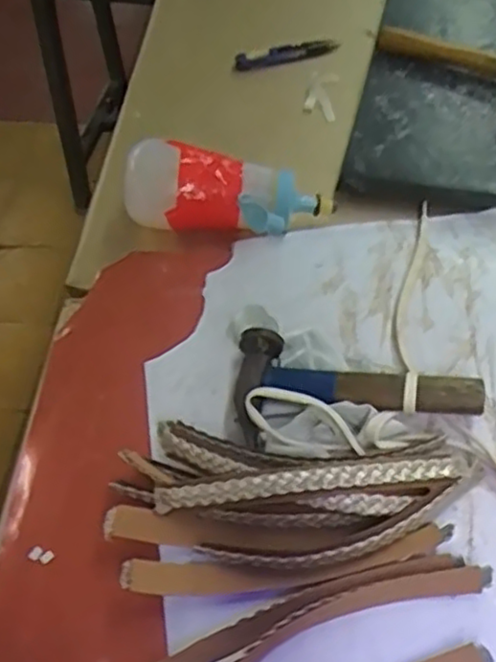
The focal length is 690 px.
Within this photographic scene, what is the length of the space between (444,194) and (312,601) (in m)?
0.332

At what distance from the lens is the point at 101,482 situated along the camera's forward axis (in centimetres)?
44.2

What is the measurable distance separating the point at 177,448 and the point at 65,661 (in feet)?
0.442

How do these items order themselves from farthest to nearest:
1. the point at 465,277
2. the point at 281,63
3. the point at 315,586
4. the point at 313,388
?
the point at 281,63 > the point at 465,277 > the point at 313,388 > the point at 315,586

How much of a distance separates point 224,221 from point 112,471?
0.209m

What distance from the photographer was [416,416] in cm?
44.5

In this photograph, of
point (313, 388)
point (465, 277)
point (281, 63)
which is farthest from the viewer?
point (281, 63)

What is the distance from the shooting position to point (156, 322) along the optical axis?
505mm

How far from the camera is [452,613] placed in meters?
0.378

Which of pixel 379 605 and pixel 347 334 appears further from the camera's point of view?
pixel 347 334

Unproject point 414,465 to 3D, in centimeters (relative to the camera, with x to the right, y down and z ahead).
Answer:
(9.8, 7.9, 40.0)

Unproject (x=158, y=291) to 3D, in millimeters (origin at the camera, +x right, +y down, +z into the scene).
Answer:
(-65, -28, 521)

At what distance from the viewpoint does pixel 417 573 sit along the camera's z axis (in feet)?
1.242

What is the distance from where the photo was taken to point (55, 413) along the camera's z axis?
0.476m

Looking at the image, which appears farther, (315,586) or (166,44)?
(166,44)

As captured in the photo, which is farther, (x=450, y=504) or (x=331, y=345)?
(x=331, y=345)

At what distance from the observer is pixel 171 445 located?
17.30 inches

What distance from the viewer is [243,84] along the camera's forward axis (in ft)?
2.249

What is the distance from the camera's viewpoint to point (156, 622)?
387 millimetres

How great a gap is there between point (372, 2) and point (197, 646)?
0.618m

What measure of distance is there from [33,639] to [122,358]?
0.187 meters

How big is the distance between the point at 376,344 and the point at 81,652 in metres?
0.266

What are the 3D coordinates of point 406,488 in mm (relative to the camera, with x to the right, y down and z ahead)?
(93, 92, 397)
